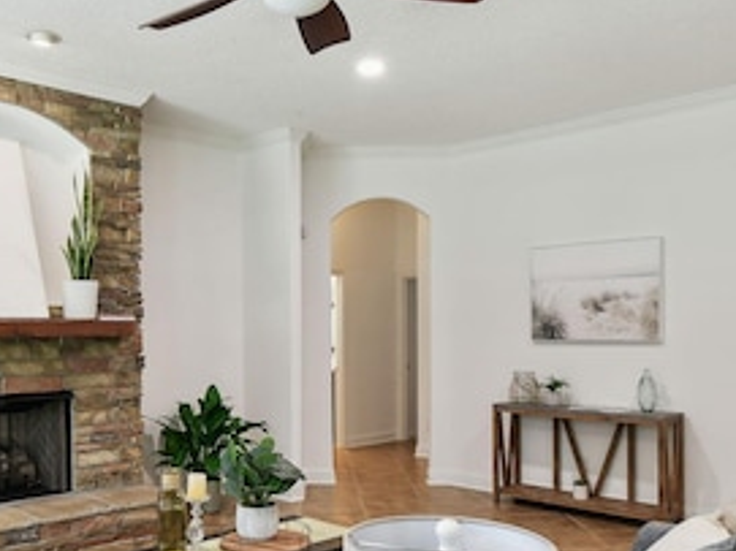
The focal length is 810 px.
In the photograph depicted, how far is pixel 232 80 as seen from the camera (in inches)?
202

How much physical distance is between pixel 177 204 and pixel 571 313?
315cm

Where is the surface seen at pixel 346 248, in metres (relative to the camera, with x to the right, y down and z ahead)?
(-0.27, -0.28, 9.20)

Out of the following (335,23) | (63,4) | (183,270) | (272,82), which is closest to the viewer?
(335,23)

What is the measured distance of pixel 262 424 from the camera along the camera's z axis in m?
6.15

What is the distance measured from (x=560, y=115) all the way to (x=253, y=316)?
9.26ft

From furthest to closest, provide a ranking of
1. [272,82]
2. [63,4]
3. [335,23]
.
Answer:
[272,82], [63,4], [335,23]

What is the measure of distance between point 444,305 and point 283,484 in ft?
13.0

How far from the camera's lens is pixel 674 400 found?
583 cm

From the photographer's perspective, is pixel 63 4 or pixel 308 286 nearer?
pixel 63 4

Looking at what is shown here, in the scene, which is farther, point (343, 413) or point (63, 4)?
point (343, 413)

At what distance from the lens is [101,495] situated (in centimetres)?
485

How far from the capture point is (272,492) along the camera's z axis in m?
3.27

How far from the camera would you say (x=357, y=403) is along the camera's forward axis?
356 inches

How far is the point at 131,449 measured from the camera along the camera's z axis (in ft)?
17.2

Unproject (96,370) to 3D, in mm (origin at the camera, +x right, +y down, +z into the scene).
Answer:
(-1764, 620, 5090)

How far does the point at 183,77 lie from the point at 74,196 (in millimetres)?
1039

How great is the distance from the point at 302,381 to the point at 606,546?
267 cm

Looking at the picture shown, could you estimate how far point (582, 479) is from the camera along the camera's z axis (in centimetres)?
606

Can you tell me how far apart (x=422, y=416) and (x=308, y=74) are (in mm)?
4539

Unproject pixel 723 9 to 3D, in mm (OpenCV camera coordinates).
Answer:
(1717, -1281, 4243)

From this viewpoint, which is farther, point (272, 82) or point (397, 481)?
point (397, 481)

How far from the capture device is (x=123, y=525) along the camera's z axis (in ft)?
15.2
